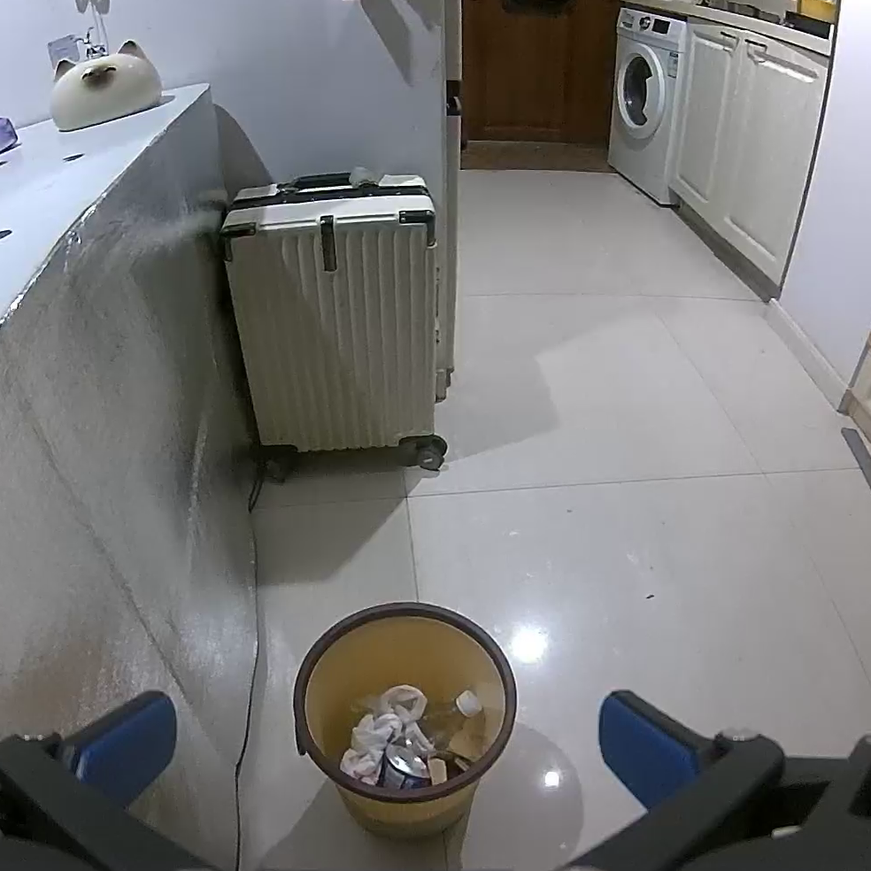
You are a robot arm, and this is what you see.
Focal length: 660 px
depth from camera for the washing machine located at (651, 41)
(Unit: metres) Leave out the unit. 1.947
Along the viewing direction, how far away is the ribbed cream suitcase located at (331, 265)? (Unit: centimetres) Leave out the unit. 98.0
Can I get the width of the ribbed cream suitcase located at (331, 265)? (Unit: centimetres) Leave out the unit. 33.9
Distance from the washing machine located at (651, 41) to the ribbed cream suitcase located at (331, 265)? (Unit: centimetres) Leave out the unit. 215.2
